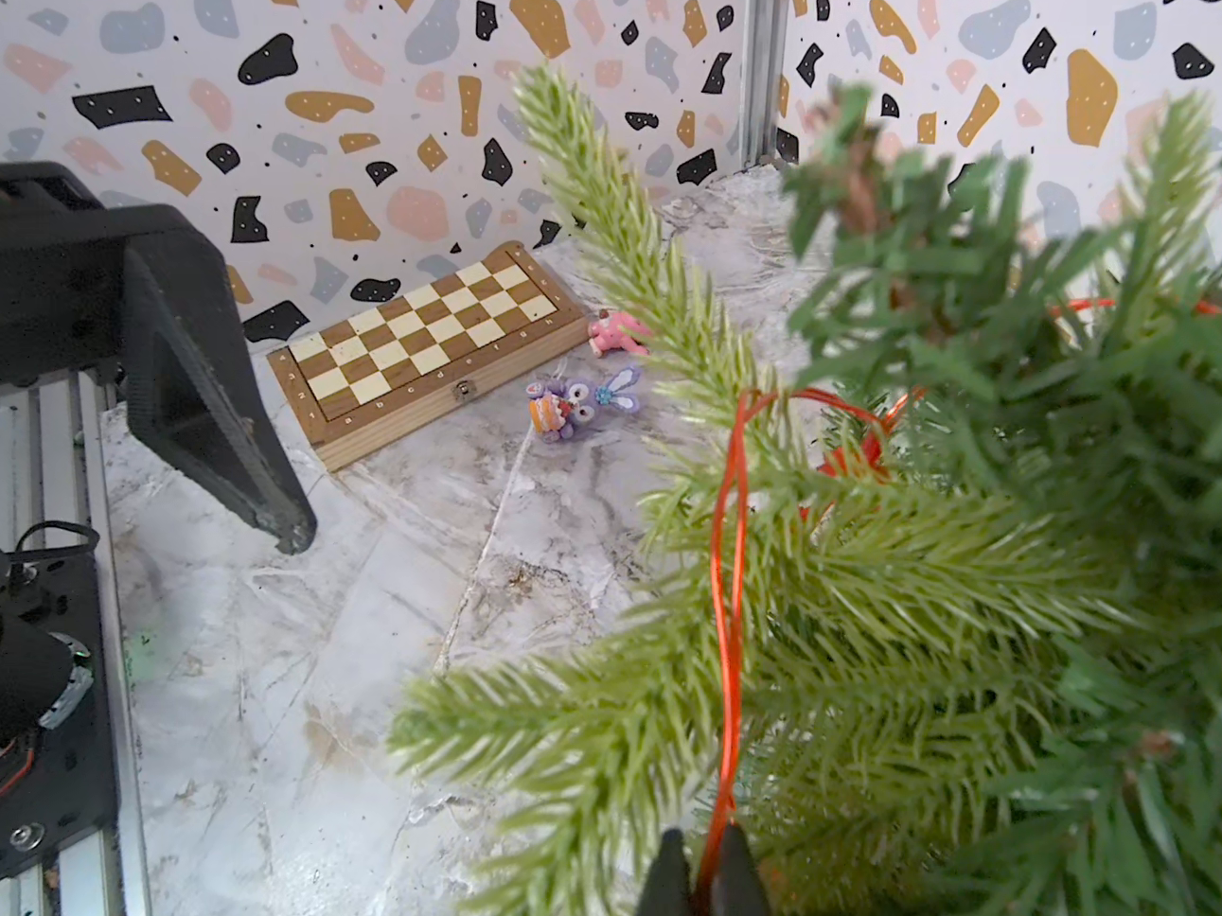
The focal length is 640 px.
| physical length of the chessboard at pixel column 371, row 378 (centimetres) | 24.3 |
| far object the tree at pixel column 1166, row 642 vs the chessboard at pixel column 371, row 378 | chessboard |
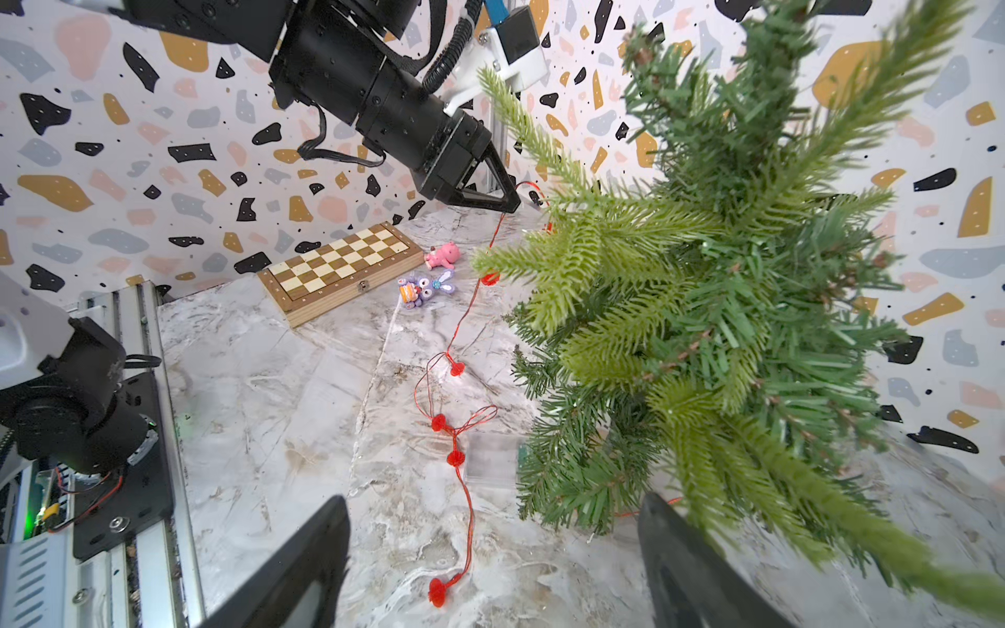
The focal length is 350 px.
| physical length of the brown-and-cream wooden chessboard at pixel column 312, row 282 (centimetres) | 23.3 |
| far object the tree at pixel column 699, row 334 vs the brown-and-cream wooden chessboard at pixel column 312, row 282 | brown-and-cream wooden chessboard |
